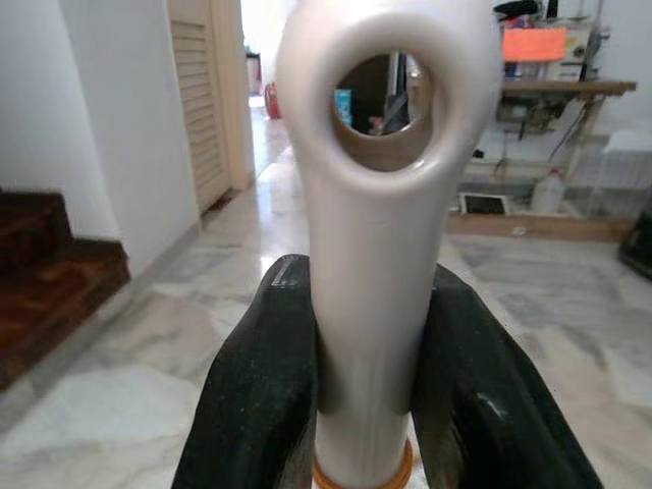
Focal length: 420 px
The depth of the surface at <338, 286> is 6 cm.
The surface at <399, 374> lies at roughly 7 cm from the camera.
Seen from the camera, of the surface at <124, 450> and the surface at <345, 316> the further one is the surface at <124, 450>.
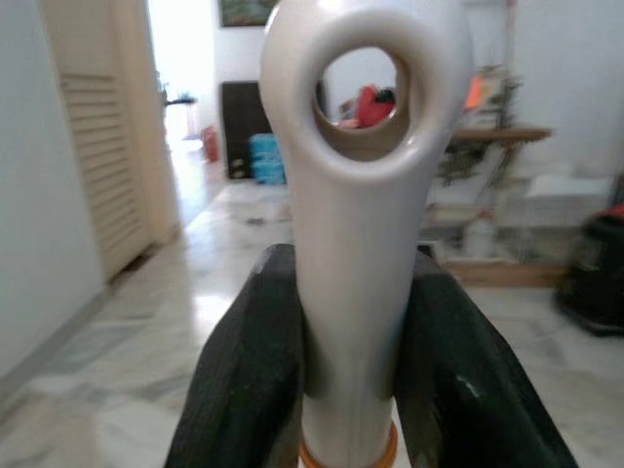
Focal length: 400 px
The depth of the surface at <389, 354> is 8 cm.
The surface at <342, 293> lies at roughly 6 cm from the camera.
